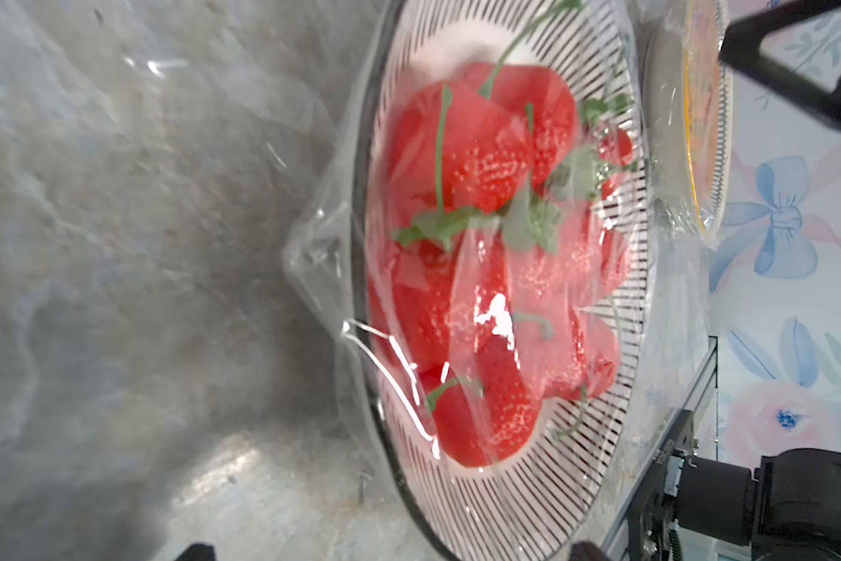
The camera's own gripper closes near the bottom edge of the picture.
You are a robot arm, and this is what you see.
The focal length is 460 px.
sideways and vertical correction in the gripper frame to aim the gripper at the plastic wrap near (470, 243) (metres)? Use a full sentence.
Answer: The alignment correction needed for the plastic wrap near (470, 243) in gripper coordinates is 0.020m right and 0.045m up.
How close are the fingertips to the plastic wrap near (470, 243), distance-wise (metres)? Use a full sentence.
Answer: From the end effector fingertips to the plastic wrap near (470, 243) it is 0.074m.
